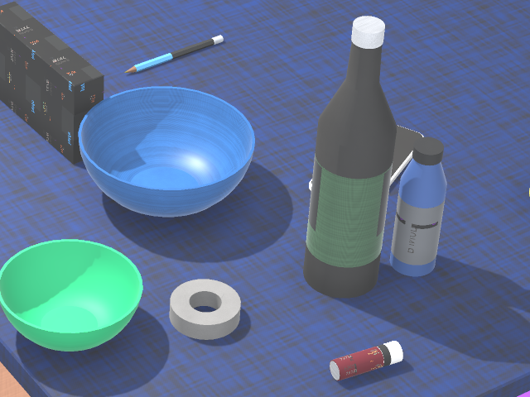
- Is the pencil @ x=175, y=54 less than 4 metres from the camera? Return a boolean.
- true
- How far away does the surface at x=362, y=183 sit from the point where this was shot?
- It's about 2.03 metres away.
- Estimate depth: the bowl @ x=166, y=149.
- Its depth is about 2.27 metres.
- Find the distance between the surface at x=37, y=63 and the camera.
- I'd say 2.24 metres.
- Is the camera more than 5 metres away from the surface at x=127, y=373? Return a boolean.
- false
